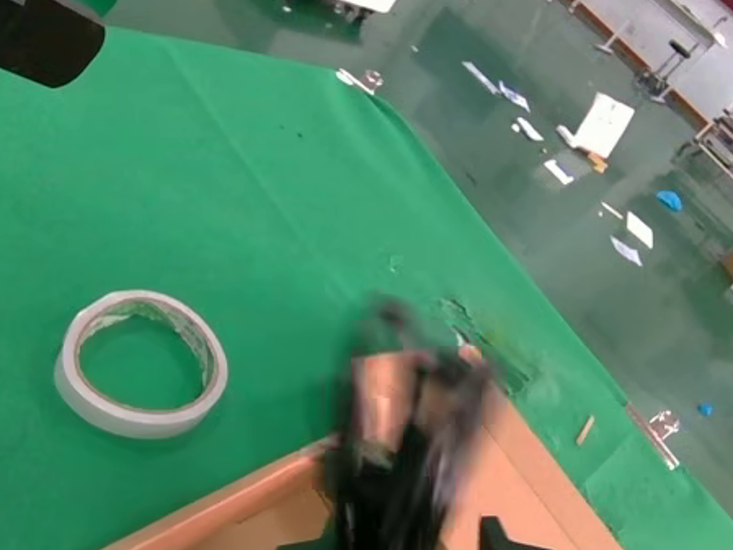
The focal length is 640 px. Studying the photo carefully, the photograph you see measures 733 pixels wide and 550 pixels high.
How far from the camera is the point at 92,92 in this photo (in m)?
0.506

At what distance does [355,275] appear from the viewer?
0.536 meters

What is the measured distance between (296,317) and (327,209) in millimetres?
147

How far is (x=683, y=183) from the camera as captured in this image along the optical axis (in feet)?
16.209

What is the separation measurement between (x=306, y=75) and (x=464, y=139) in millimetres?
2399

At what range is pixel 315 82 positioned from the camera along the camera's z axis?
2.428ft

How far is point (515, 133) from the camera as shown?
3.477 m

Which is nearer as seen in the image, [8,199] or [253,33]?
[8,199]

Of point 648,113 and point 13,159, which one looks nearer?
point 13,159

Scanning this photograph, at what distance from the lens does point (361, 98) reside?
0.779 m

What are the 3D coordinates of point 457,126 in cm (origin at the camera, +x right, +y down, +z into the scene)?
(44.1, -71.2, 309.3)

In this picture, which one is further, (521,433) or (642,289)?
(642,289)

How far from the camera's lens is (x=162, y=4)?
87.28 inches

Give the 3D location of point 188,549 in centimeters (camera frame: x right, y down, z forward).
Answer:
(-8.6, 13.3, 30.5)

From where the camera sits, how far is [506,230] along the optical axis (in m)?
2.673

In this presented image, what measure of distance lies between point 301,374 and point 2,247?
0.633ft

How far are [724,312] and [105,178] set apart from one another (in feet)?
12.564
